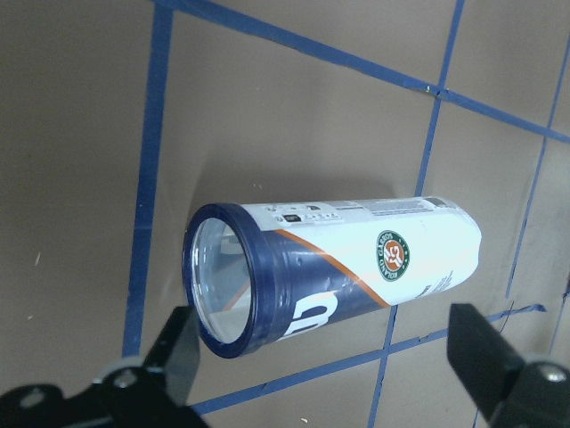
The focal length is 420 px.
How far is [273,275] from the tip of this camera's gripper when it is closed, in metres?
0.038

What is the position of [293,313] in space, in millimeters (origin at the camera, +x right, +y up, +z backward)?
(0, -48, -199)

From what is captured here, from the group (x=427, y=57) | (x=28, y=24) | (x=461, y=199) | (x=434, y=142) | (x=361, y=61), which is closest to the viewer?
(x=28, y=24)

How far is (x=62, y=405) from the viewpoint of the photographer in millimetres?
96

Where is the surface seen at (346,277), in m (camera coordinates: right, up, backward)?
(0.028, -0.034, -0.219)

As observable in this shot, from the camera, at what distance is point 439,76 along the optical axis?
0.353m

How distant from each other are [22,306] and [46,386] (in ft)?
0.393

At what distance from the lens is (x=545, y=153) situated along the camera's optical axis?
519mm

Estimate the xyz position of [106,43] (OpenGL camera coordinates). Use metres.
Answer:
(-0.086, 0.079, -0.193)

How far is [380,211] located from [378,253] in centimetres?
3.4

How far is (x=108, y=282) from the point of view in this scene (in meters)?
0.218

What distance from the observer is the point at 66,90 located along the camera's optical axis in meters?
0.187

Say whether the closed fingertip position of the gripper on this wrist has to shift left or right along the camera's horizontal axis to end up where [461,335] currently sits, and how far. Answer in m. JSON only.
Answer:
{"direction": "right", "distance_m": 0.042}

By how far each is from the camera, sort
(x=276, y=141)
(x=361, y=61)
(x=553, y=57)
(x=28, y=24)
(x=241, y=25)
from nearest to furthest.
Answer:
(x=28, y=24) → (x=241, y=25) → (x=276, y=141) → (x=361, y=61) → (x=553, y=57)

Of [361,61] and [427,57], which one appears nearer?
[361,61]

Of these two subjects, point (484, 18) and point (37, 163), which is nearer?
point (37, 163)

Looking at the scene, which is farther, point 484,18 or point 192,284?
point 484,18

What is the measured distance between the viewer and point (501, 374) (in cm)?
10.7

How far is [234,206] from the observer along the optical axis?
0.681 feet

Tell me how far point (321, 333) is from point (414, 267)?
110mm

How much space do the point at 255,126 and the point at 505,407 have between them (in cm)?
20.4

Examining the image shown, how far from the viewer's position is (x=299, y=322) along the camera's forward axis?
0.206 metres

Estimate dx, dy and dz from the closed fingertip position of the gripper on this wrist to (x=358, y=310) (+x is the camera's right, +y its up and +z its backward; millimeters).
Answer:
(26, -18, -80)

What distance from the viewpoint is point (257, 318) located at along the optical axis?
0.611 feet

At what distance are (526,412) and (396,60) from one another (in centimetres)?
28.4

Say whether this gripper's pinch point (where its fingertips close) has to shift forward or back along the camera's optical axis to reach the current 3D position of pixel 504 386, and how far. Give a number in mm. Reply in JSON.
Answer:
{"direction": "back", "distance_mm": 53}

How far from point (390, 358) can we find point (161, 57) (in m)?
0.332
